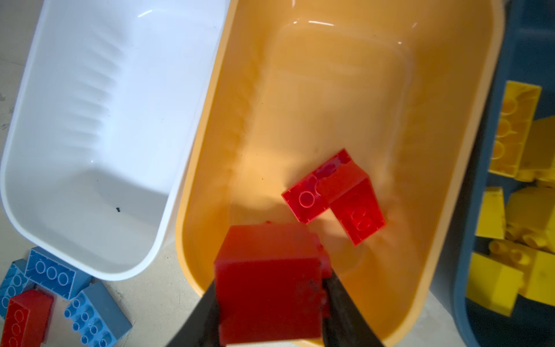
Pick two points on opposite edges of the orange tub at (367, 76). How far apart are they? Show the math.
Actual span ≈ 16.2 cm
Edge pixels: (204, 109), (462, 177)
Span in the image = √((462 - 204)² + (177 - 109)²) = 267 px
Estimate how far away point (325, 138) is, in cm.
18.2
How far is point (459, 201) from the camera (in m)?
0.118
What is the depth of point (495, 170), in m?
0.144
